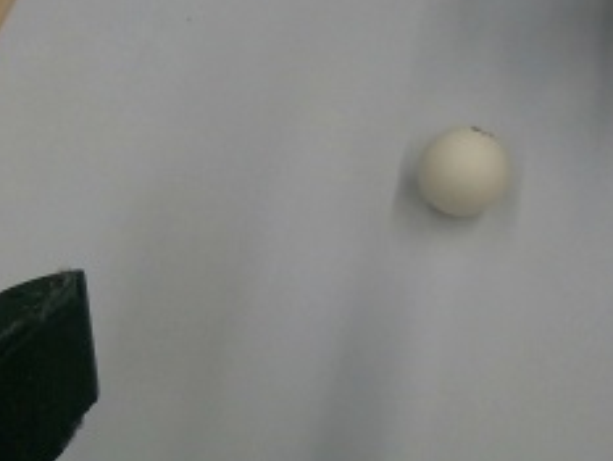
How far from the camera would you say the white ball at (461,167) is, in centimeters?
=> 24.0
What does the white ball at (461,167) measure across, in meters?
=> 0.039
